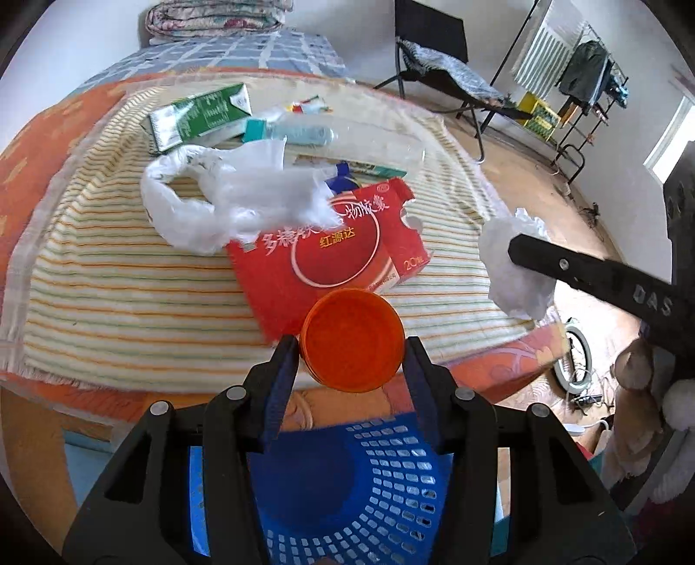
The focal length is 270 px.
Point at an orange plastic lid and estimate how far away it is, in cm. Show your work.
Location: (351, 340)
Opposite edges: (338, 390), (368, 290)
Apparent size = √((368 − 338)² + (390 − 290)²) = 104 px
Real size ≈ 4.8 cm
Depth = focal length × real size / apparent size = 270 × 4.8 / 104 = 12.5 cm
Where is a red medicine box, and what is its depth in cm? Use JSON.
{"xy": [330, 239], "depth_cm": 17.3}
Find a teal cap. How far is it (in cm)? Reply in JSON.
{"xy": [255, 130], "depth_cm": 20.9}
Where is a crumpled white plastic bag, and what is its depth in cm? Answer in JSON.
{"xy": [226, 195], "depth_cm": 14.9}
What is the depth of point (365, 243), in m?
0.182
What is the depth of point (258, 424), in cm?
6.4
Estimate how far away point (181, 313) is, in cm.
14.8
